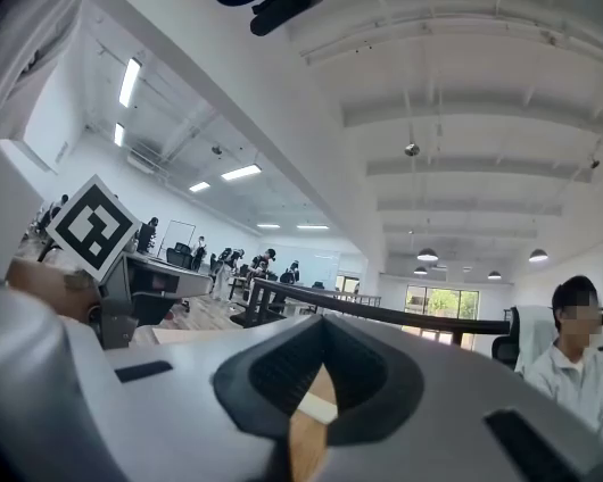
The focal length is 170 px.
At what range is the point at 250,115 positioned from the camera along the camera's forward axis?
118.5cm

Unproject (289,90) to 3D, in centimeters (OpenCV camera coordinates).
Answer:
(-16.5, -156.4, 142.2)

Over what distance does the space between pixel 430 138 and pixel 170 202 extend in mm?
6866

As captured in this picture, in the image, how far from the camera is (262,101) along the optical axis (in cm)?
123.1

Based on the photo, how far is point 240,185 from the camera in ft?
17.39

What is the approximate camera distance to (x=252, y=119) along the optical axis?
1198mm

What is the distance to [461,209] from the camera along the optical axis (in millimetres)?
3054

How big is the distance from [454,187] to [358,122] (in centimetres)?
261.4

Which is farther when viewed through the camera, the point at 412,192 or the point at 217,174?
the point at 217,174

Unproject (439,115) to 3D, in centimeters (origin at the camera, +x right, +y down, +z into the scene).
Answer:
(176.5, -163.3, 146.1)

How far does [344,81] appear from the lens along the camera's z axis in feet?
5.59

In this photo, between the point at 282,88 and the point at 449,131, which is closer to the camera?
the point at 282,88

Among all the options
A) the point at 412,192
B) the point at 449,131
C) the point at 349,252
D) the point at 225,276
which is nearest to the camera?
the point at 449,131

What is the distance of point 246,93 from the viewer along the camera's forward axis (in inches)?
43.24

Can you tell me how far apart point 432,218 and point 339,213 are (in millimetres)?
3159

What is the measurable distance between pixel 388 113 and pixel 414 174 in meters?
1.37

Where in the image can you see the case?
(320, 406)

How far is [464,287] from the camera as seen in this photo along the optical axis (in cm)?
414.8
